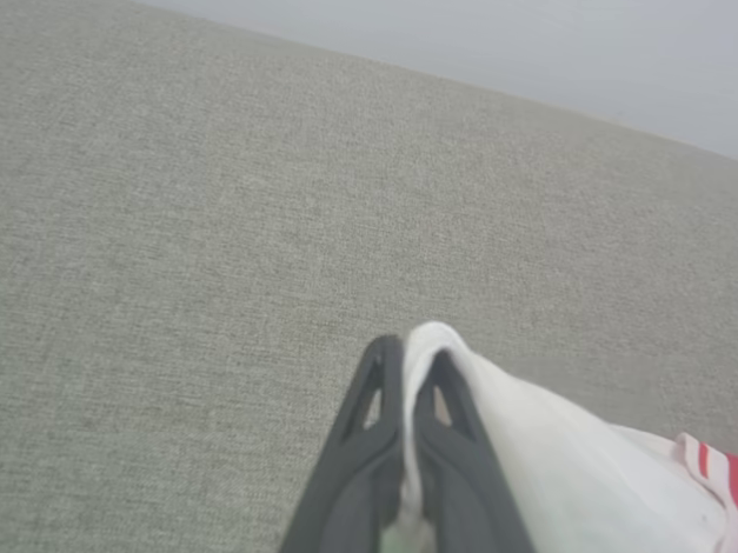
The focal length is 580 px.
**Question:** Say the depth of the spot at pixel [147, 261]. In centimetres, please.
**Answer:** 23.2 centimetres.

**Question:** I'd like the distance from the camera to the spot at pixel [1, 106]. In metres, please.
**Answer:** 0.286 metres.

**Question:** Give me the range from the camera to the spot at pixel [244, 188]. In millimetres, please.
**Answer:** 274 millimetres.

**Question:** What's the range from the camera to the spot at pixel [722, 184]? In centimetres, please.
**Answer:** 40.2 centimetres.

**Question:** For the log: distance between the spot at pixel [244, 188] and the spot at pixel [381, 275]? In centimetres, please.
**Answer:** 7.8 centimetres.

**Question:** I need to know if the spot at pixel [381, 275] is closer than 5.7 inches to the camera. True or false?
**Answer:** False.

